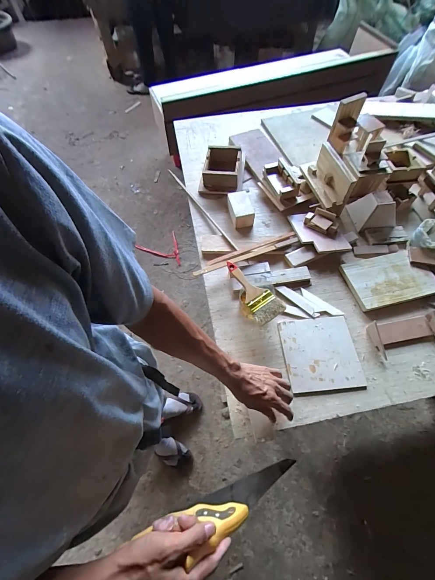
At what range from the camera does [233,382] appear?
1.648 ft

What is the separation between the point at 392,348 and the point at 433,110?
106.1 cm

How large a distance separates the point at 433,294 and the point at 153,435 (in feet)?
2.562

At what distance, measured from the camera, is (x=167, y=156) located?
2.156 m

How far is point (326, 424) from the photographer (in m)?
1.295

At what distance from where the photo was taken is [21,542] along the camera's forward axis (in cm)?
22.0

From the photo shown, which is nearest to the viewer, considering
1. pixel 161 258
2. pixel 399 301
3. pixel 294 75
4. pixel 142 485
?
pixel 399 301

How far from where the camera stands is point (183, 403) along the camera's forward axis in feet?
4.235

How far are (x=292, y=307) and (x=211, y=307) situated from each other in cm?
21.5

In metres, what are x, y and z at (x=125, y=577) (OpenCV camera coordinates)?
(-0.102, 0.319, 0.288)

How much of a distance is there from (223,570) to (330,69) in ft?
10.405

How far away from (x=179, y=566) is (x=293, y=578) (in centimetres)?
117.5

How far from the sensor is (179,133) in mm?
1097

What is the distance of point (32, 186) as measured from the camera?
178 mm

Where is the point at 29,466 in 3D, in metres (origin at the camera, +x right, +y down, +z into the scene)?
(-0.151, 0.143, 0.209)

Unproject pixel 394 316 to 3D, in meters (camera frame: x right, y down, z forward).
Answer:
(0.462, 0.069, 0.678)

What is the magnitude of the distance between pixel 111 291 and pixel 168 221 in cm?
172.6

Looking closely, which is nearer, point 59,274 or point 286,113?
point 59,274

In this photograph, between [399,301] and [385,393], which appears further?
[399,301]

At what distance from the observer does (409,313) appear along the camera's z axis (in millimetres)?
681

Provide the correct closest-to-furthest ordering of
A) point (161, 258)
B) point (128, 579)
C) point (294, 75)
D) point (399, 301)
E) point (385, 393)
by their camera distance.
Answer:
point (128, 579) < point (385, 393) < point (399, 301) < point (161, 258) < point (294, 75)

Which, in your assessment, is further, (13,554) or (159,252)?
(159,252)

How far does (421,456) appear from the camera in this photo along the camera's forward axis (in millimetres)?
1223
